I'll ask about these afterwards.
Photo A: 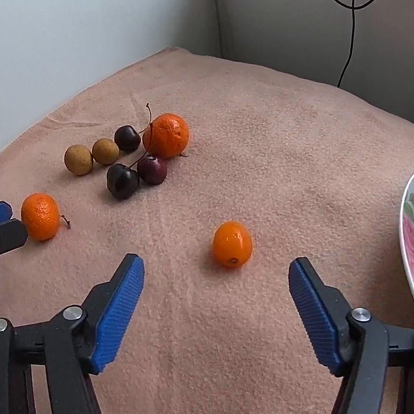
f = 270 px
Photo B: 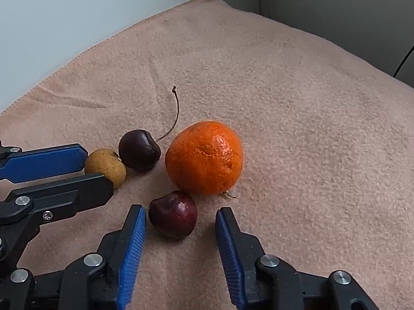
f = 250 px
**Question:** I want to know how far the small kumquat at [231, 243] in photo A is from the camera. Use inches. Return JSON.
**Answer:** {"value_in": 6.0}

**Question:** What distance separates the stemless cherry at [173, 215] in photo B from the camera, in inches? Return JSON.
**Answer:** {"value_in": 4.5}

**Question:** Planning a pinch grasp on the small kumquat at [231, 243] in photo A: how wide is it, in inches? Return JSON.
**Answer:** {"value_in": 1.0}

